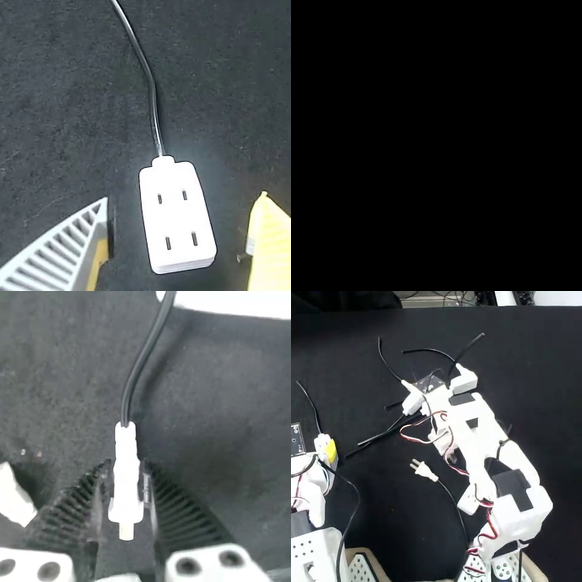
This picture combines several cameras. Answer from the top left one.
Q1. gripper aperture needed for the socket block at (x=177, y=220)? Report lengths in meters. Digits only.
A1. 0.029

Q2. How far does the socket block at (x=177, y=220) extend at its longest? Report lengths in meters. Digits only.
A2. 0.056

